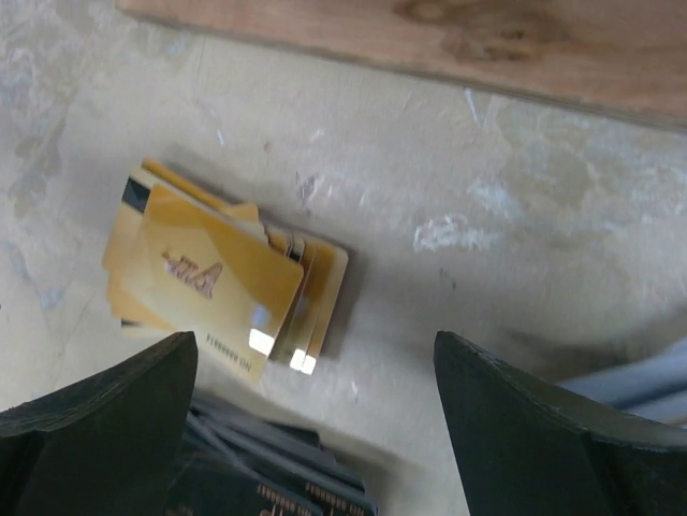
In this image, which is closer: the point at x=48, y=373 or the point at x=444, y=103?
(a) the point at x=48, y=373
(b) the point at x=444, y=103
(b)
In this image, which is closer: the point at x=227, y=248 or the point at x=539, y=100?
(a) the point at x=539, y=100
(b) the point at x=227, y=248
(a)
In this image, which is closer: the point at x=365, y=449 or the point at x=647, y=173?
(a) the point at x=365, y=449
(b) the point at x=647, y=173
(b)
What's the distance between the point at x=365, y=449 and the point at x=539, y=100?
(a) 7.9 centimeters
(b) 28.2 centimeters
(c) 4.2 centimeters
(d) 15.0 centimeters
(d)
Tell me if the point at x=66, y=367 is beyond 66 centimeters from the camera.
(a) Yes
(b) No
(b)
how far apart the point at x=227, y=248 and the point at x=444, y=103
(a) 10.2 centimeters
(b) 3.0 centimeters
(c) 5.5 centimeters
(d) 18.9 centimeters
(a)
